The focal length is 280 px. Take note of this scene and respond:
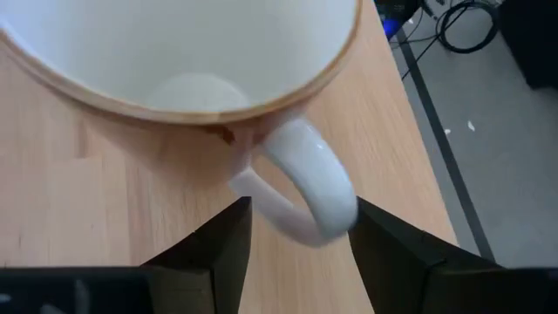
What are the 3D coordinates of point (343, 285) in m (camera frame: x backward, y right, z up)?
(-0.283, 0.065, -0.128)

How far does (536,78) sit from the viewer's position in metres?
1.734

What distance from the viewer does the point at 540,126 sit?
68.04 inches

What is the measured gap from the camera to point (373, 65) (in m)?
0.229

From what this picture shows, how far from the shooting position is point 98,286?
1.38 inches

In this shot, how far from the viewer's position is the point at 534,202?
156.7 cm

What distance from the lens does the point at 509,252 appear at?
4.744 ft

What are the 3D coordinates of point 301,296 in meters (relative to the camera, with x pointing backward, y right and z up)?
(-0.306, 0.024, -0.151)

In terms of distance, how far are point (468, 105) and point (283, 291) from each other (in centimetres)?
178.4

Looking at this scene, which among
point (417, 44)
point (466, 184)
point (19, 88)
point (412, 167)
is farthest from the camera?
point (417, 44)

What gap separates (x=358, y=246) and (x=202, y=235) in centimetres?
5.2

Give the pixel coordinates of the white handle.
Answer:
[300,188]

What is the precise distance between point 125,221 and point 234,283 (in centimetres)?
25.6

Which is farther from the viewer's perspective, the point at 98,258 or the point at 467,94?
the point at 467,94

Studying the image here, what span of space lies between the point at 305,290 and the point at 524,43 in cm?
221.2

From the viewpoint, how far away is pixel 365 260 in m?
0.090

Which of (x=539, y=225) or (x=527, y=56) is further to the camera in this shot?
(x=527, y=56)

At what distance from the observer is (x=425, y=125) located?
1.536 m
